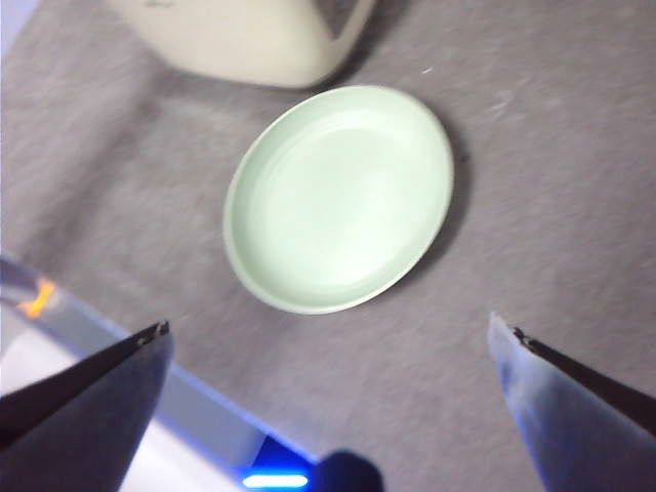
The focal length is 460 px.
depth at the table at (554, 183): 33.0cm
width of the plate: 20.7cm
lens-to-plate distance: 39.3cm
depth at the toaster: 39.1cm
